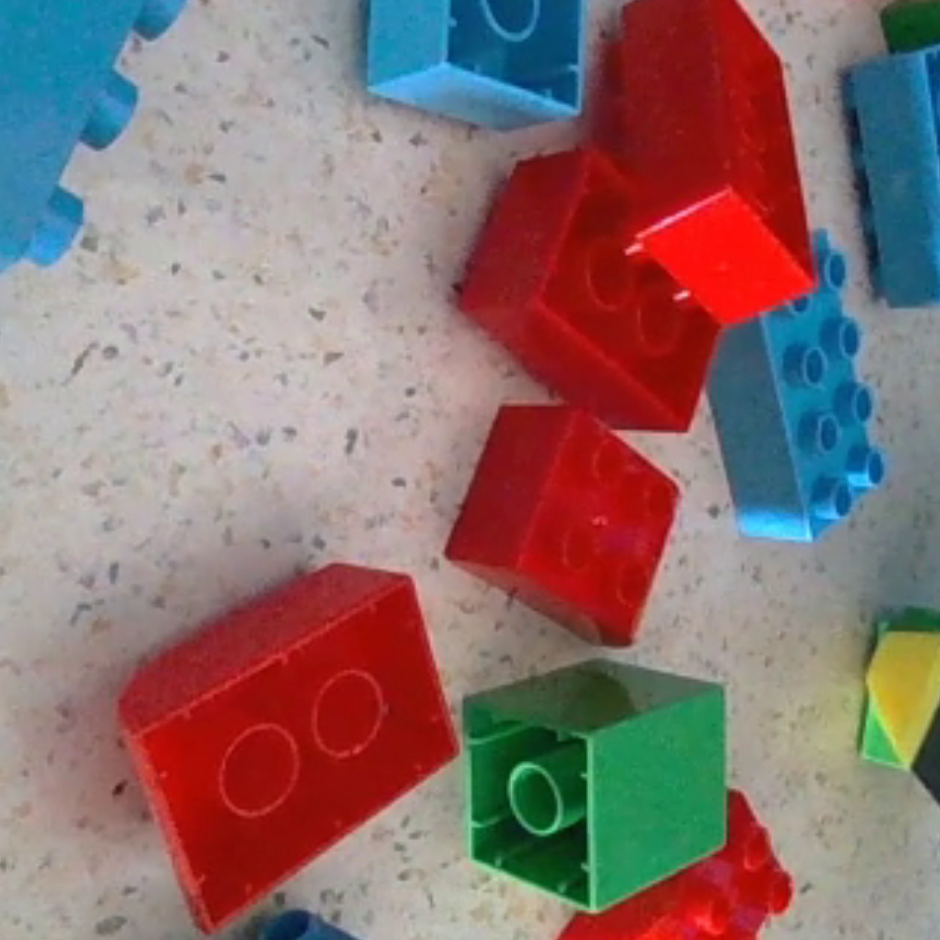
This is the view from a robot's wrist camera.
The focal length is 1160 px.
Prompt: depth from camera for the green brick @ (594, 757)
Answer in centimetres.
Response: The green brick @ (594, 757) sits about 19 centimetres away.

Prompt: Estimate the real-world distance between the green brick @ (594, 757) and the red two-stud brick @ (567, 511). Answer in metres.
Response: Around 0.04 metres, point to point.

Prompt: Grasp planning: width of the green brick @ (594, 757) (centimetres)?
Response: The green brick @ (594, 757): about 5 centimetres.

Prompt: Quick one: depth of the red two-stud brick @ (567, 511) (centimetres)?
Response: 20 centimetres or so.

